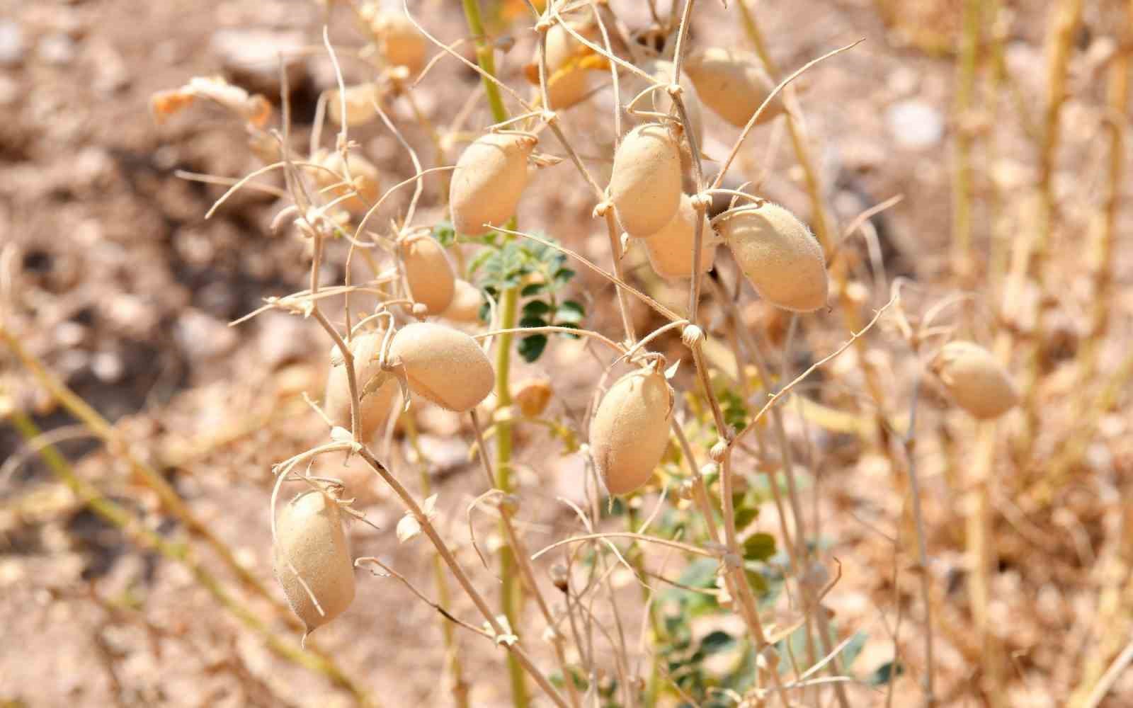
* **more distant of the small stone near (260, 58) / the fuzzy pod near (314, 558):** the small stone
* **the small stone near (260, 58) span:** 3.6 cm
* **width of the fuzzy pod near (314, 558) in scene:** 1.3 cm
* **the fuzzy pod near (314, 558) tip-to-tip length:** 2.2 cm
